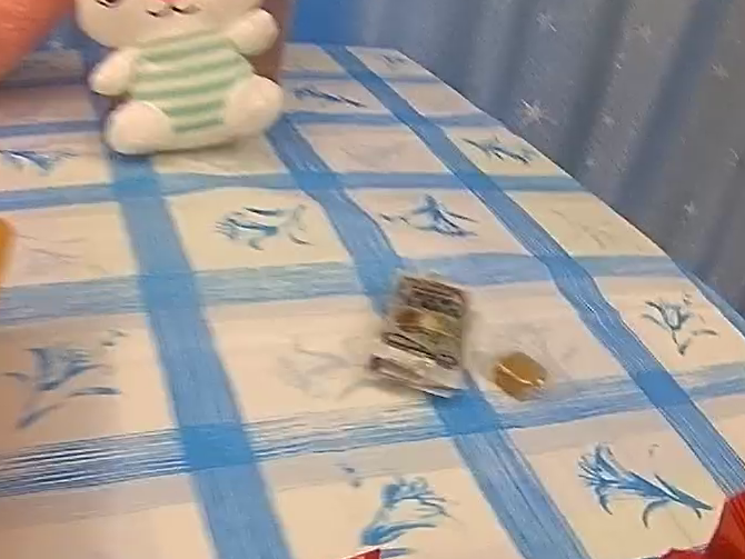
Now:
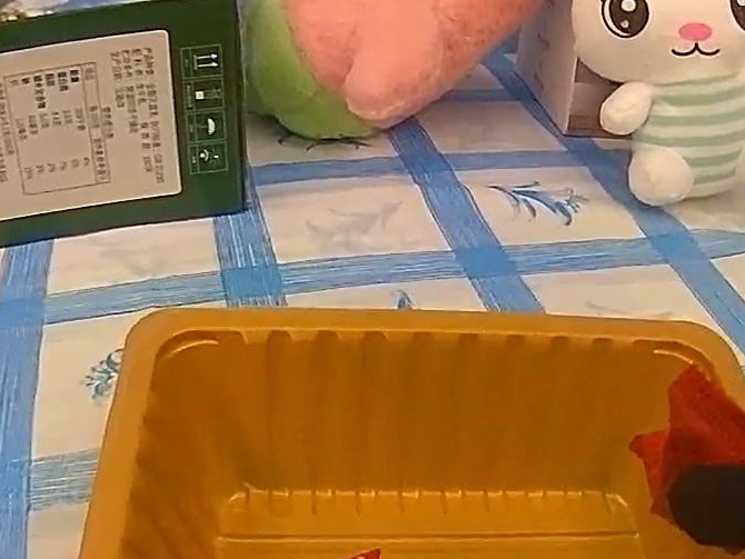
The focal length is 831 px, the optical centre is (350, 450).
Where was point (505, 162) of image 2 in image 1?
[28, 131]
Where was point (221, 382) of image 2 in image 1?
out of view
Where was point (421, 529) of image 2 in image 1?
out of view
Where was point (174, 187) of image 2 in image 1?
out of view
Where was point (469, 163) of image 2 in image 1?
out of view
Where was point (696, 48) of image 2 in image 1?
[171, 7]
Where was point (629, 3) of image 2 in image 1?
out of view
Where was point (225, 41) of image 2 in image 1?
out of view
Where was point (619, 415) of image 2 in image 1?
out of view
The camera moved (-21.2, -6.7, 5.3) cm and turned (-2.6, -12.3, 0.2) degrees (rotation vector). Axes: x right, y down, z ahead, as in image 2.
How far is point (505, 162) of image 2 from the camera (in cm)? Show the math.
In image 1: (28, 131)
Lens distortion: too large to triangulate
Depth ≈ 49.2 cm
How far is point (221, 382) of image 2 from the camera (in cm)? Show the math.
In image 1: out of view, so can't triangulate
Depth ≈ 28.3 cm
